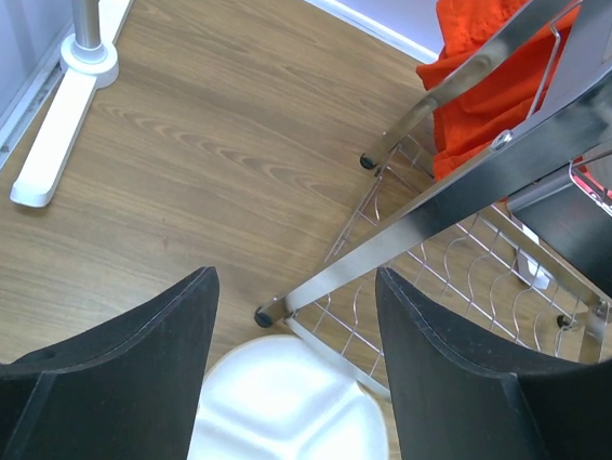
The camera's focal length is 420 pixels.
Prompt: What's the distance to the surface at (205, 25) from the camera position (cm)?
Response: Approx. 57.0cm.

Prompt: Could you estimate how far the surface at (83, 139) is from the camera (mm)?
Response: Approx. 460mm.

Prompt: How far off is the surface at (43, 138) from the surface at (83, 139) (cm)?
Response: Approx. 4.3cm.

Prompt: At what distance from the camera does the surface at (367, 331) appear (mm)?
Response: Approx. 504mm.

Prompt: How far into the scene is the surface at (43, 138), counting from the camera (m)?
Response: Approx. 0.424m.

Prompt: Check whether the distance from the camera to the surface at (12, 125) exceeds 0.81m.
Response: No.

